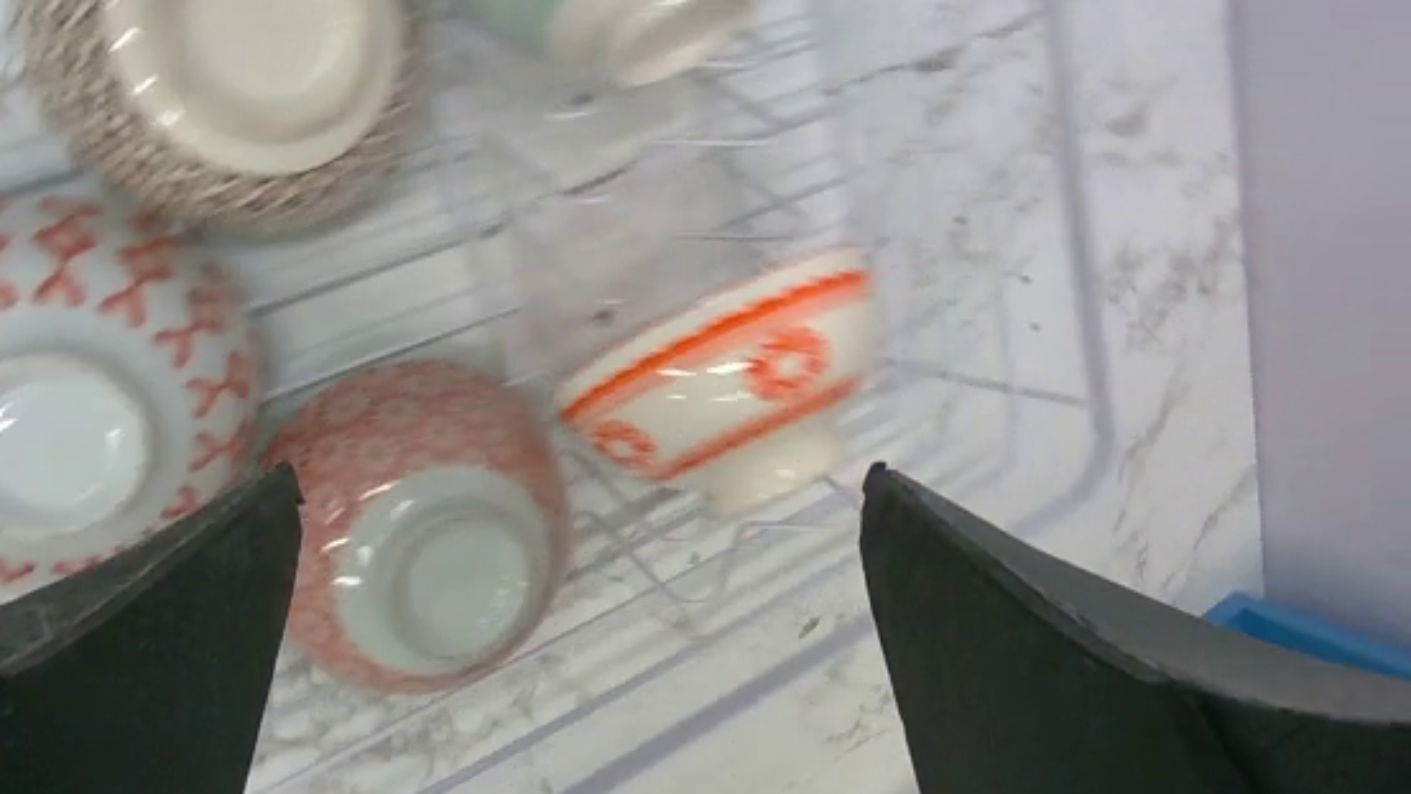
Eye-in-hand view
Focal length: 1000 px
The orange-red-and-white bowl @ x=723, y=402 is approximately 8.7 centimeters in width.
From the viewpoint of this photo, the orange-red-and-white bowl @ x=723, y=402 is 28.6 centimeters away.
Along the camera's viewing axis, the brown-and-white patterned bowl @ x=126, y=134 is 25.4 centimeters out.
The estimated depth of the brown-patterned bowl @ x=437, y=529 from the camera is 29.9 centimeters.
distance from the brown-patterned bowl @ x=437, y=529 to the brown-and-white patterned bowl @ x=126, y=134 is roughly 13.9 centimeters
